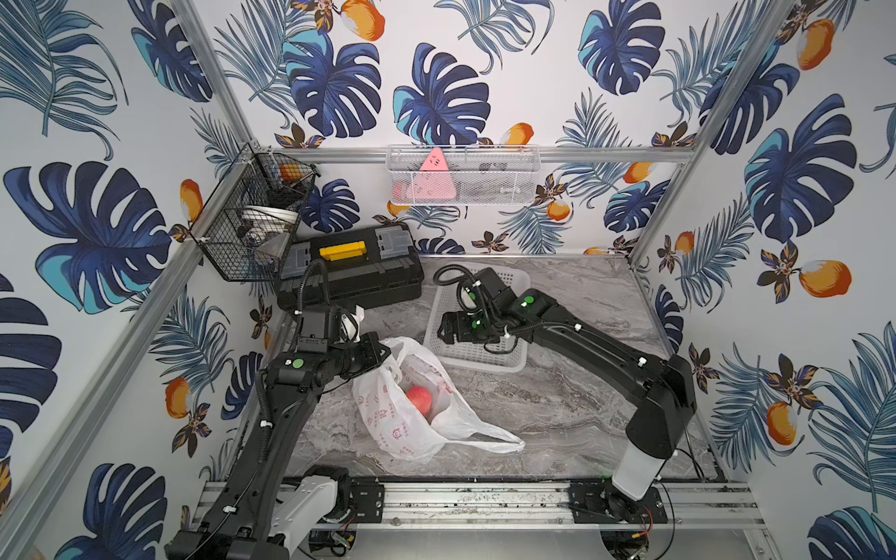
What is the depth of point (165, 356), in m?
0.666
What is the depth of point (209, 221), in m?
0.753
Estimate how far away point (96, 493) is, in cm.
53.4
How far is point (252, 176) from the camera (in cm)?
90.7
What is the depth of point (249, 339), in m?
0.982
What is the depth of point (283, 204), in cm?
92.4
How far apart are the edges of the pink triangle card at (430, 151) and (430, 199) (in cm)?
12.2
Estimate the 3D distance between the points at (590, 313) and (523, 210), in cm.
38.8
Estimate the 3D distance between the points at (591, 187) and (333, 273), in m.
0.802
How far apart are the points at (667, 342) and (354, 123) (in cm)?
110.3
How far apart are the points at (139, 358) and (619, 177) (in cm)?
120.1
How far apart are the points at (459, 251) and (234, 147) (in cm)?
73.2
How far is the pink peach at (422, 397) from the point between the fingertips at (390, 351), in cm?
15.6
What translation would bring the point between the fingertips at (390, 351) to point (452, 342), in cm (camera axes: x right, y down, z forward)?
13.6, -2.6, -4.4
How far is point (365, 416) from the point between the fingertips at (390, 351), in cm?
15.7
